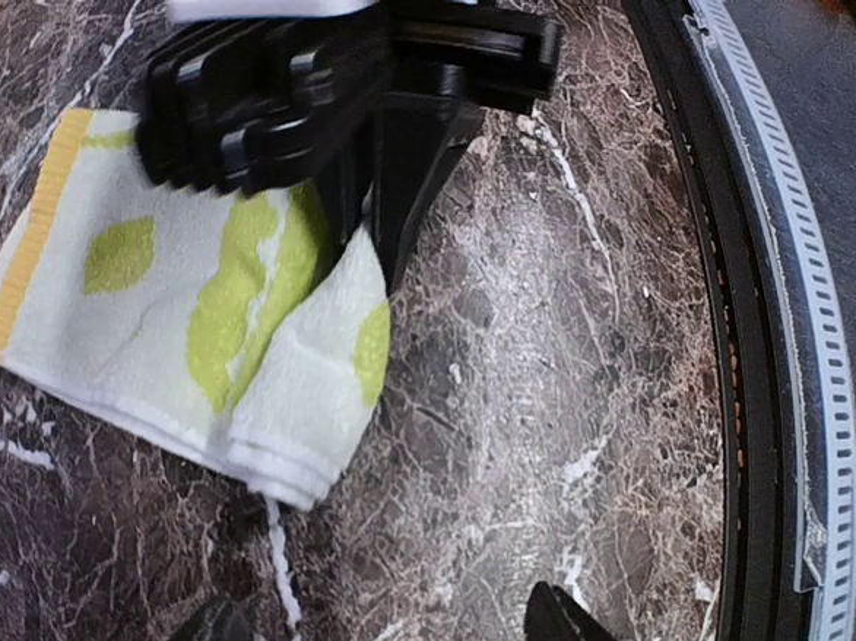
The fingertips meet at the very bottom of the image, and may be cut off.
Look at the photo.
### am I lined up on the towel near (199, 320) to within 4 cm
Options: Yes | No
No

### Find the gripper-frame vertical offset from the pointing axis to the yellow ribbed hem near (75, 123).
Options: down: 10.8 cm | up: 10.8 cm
up: 10.8 cm

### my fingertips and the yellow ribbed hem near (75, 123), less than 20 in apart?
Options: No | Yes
Yes

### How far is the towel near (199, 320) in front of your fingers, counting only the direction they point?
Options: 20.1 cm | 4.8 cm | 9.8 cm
9.8 cm

